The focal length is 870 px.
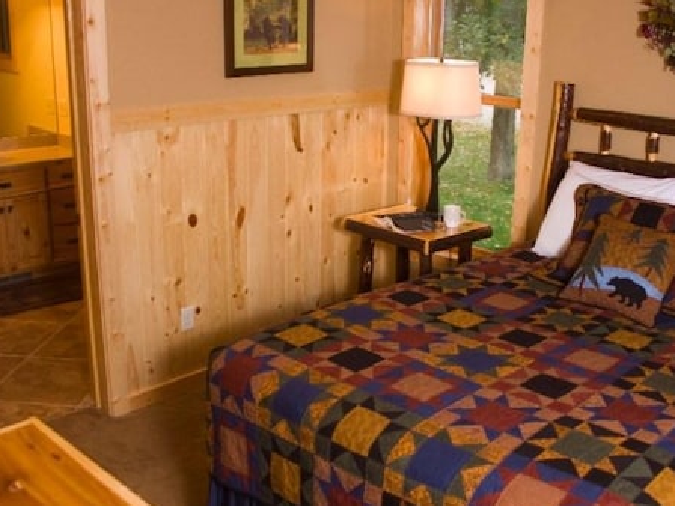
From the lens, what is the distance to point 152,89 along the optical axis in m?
3.63

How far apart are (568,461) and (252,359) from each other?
1.03m

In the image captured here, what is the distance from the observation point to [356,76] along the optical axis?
4.46 metres

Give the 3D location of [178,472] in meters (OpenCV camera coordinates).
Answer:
(-0.62, 0.85, 3.42)

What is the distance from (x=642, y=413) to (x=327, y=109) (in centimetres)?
248

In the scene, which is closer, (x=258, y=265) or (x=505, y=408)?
(x=505, y=408)

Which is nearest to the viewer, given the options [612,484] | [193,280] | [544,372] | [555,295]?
[612,484]

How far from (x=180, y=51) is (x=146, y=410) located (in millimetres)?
1573

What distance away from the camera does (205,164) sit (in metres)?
3.90

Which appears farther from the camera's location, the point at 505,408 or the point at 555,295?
the point at 555,295

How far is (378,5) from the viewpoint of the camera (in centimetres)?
447

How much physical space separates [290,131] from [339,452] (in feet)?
7.24

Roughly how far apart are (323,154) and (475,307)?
1.57m

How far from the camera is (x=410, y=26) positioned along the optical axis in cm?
458

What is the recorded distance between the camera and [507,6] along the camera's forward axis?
167 inches

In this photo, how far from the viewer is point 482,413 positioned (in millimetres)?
2341

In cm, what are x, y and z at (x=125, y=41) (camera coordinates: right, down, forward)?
(-84, -84, 349)

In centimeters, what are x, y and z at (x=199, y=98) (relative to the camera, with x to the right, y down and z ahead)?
(-60, -67, 381)

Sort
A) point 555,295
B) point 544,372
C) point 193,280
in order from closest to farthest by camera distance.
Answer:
point 544,372, point 555,295, point 193,280

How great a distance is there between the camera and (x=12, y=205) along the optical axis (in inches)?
208

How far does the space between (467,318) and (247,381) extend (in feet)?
2.78

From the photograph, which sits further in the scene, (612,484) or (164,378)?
(164,378)

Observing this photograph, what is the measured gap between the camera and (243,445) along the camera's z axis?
2.64 meters
